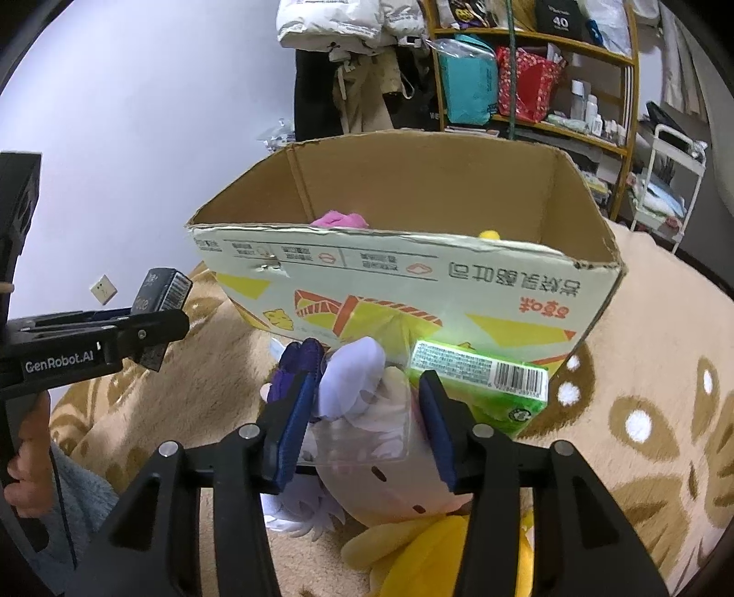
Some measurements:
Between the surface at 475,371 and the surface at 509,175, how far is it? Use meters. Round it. They're about 0.16 m apart.
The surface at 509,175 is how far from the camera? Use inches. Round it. Roughly 7 in from the viewpoint.
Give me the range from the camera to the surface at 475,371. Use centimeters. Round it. Roughly 13 cm from the viewpoint.
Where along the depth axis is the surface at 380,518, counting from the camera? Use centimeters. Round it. It's 10 cm away.
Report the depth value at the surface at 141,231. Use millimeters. The surface at 141,231 sits about 777 mm away.
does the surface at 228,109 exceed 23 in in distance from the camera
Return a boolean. true
